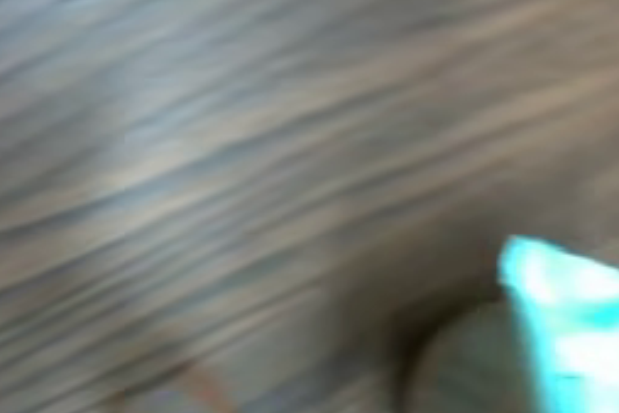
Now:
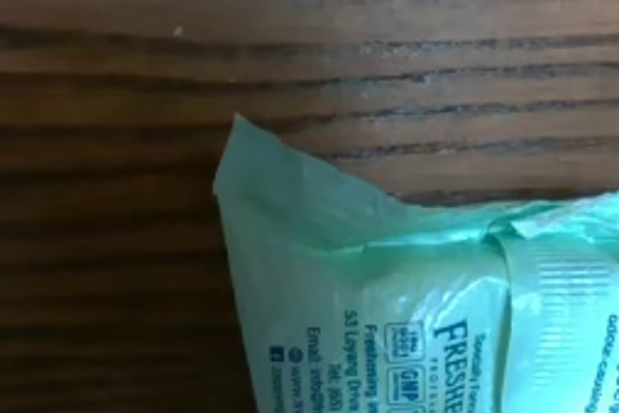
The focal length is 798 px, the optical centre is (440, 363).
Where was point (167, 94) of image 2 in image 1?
out of view
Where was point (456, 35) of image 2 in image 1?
out of view
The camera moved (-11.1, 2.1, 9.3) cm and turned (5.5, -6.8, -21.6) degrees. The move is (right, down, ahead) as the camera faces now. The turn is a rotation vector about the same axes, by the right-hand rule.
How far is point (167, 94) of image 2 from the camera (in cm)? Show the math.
Same point in image 1: out of view, so can't triangulate
Estimated depth ≈ 9.7 cm
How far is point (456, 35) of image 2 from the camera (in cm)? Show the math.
Same point in image 1: out of view, so can't triangulate
Estimated depth ≈ 10.3 cm
